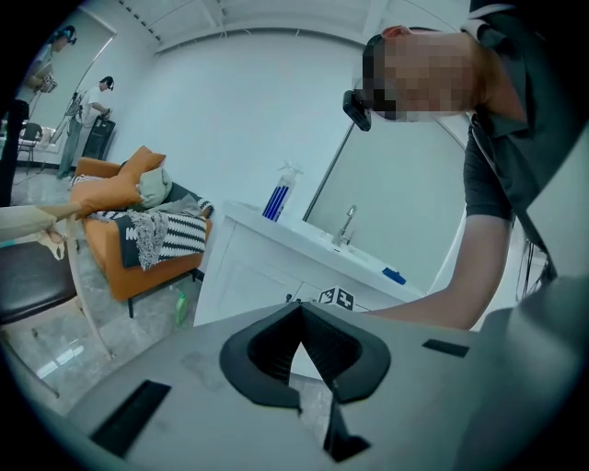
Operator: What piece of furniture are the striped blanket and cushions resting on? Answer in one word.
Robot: Armchair
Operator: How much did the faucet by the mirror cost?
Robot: The photo doesn't show what the faucet cost, so I can't tell.
Operator: Depth estimate for the blue spray bottle at (275, 194), please. Tell me briefly.
Robot: I'd say 464 millimetres.
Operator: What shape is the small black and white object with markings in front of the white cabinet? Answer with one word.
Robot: Cube
